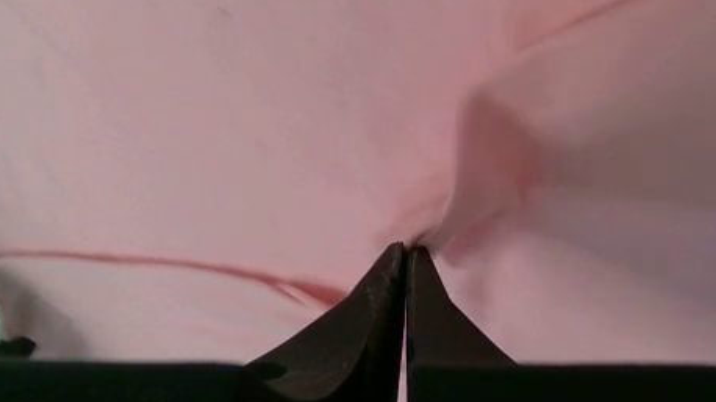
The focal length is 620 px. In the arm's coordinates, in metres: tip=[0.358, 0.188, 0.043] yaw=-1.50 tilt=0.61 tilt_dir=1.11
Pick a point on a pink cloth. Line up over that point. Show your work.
Pink cloth: at (221, 36)
Going straight down, the gripper lands at: (462, 203)
Error right in the picture ≈ -0.084 m
Error up in the picture ≈ 0.032 m
Picture right, in the arm's axes = (cos(yaw), sin(yaw)) = (cos(-1.50), sin(-1.50)) = (0.071, -0.997)
Picture up, in the arm's axes = (-sin(yaw), cos(yaw)) = (0.997, 0.071)
Move = error right × picture right + error up × picture up = -0.084 × (0.071, -0.997) + 0.032 × (0.997, 0.071) = (0.026, 0.086) m
Goal = tip + move = (0.358, 0.188) + (0.026, 0.086) = (0.384, 0.274) m
Length of the move = √(0.026² + 0.086²) = 0.090 m
Already lined up (within 0.02 m)? 0.090 ≥ 0.02, so no
